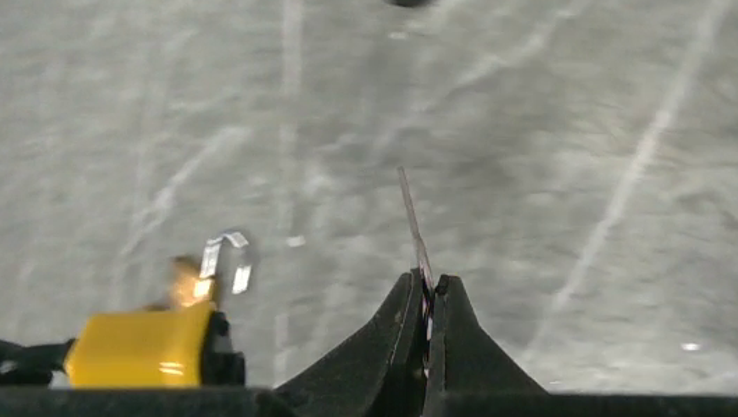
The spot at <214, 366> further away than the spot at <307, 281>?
No

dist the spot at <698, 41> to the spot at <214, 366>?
~18.6 cm

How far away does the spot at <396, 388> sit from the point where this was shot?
~7.9 cm

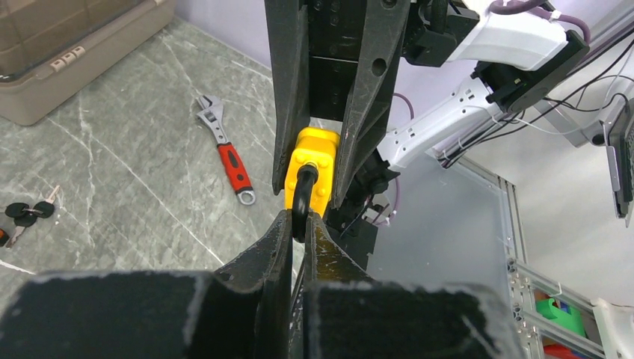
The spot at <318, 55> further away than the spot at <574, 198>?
No

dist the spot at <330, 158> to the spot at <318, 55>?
~7.9 cm

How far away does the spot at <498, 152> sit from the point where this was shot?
~101.5 cm

